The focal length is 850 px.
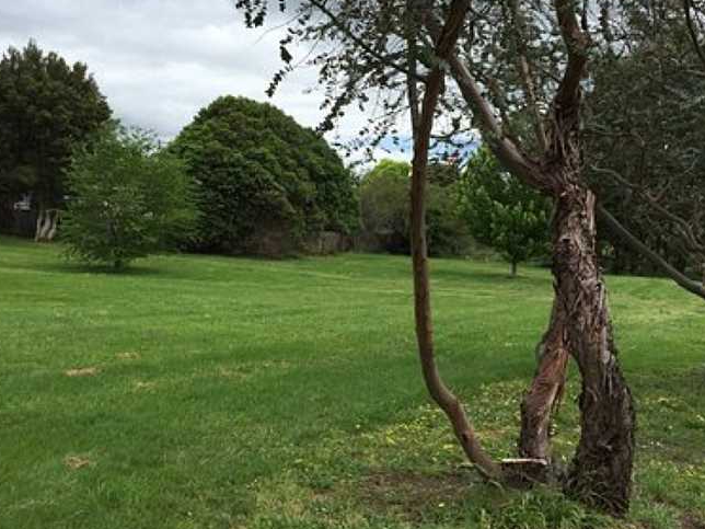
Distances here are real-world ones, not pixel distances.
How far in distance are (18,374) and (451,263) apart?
124ft

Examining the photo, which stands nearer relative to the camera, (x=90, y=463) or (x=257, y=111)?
(x=90, y=463)

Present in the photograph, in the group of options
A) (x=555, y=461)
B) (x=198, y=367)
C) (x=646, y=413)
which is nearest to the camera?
(x=555, y=461)

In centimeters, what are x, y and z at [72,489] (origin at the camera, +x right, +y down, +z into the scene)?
(-160, 128, 492)

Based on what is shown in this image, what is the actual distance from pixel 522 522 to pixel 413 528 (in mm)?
567

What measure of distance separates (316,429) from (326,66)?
325cm

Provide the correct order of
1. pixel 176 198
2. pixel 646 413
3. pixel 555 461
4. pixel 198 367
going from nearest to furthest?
pixel 555 461 → pixel 646 413 → pixel 198 367 → pixel 176 198

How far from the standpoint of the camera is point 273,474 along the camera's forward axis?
538 cm

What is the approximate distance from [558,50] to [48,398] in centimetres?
513

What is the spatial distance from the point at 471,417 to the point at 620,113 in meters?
3.25

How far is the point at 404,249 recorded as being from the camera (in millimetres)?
54438

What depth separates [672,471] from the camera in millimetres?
5873

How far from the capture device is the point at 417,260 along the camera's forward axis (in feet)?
14.8

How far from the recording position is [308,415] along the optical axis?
23.4 ft

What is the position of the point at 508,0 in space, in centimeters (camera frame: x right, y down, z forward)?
(82, -138, 443)

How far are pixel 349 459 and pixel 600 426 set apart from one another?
186cm

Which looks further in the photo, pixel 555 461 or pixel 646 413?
pixel 646 413

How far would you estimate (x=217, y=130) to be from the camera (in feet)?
127

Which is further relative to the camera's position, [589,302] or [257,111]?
[257,111]

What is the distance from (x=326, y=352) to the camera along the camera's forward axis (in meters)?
11.0

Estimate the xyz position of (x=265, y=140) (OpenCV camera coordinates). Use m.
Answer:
(-4.03, -5.73, 39.54)

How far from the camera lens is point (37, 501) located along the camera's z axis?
470 centimetres

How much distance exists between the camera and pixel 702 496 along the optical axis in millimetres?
5276
